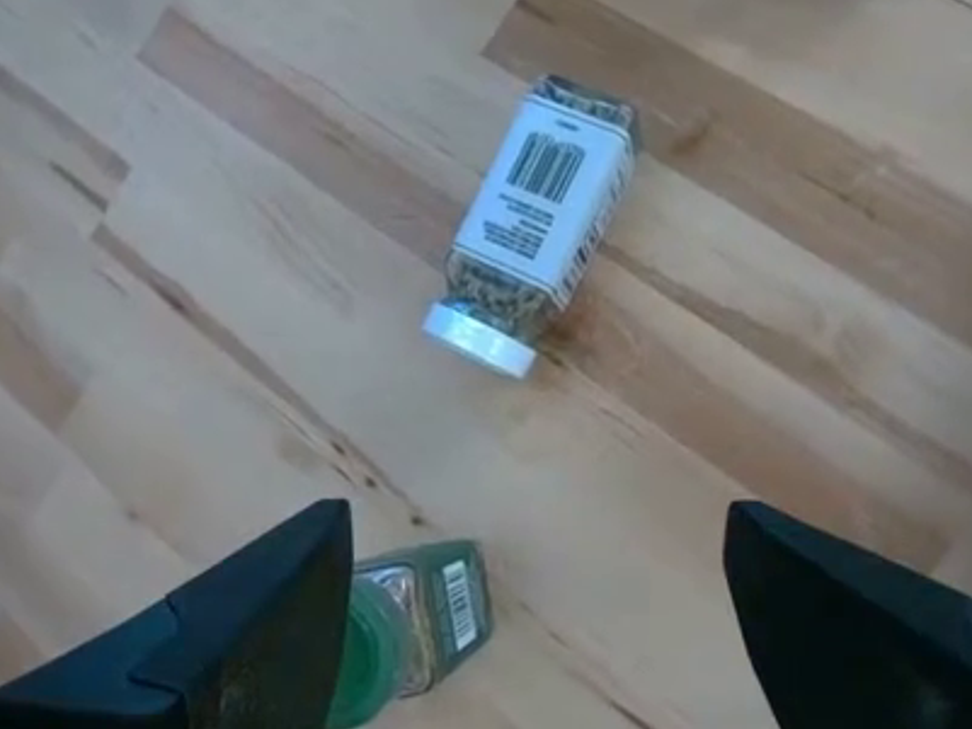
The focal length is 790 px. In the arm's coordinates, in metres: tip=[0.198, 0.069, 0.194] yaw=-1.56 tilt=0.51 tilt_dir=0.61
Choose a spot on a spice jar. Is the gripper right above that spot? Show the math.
Spice jar: pixel (534, 226)
Spot straight below the gripper: (657, 474)
Error right in the picture ≈ -0.040 m
Error up in the picture ≈ 0.090 m
Picture right, in the arm's axes = (cos(yaw), sin(yaw)) = (cos(-1.56), sin(-1.56)) = (0.011, -1.000)
Picture up, in the arm's axes = (-sin(yaw), cos(yaw)) = (1.000, 0.011)
Move = error right × picture right + error up × picture up = -0.040 × (0.011, -1.000) + 0.090 × (1.000, 0.011) = (0.090, 0.041) m
New position = tip + move = (0.198, 0.069) + (0.090, 0.041) = (0.288, 0.110) m
Distance to move = √(0.090² + 0.041²) = 0.099 m
Lined up (within 0.02 m)? 0.099 ≥ 0.02, so no
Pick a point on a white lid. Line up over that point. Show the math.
White lid: pixel (473, 337)
Spot straight below the gripper: (657, 474)
Error right in the picture ≈ -0.062 m
Error up in the picture ≈ 0.051 m
Picture right, in the arm's axes = (cos(yaw), sin(yaw)) = (cos(-1.56), sin(-1.56)) = (0.011, -1.000)
Picture up, in the arm's axes = (-sin(yaw), cos(yaw)) = (1.000, 0.011)
Move = error right × picture right + error up × picture up = -0.062 × (0.011, -1.000) + 0.051 × (1.000, 0.011) = (0.050, 0.063) m
New position = tip + move = (0.198, 0.069) + (0.050, 0.063) = (0.248, 0.132) m
Distance to move = √(0.050² + 0.063²) = 0.080 m
Already lined up (within 0.02 m)? 0.080 ≥ 0.02, so no
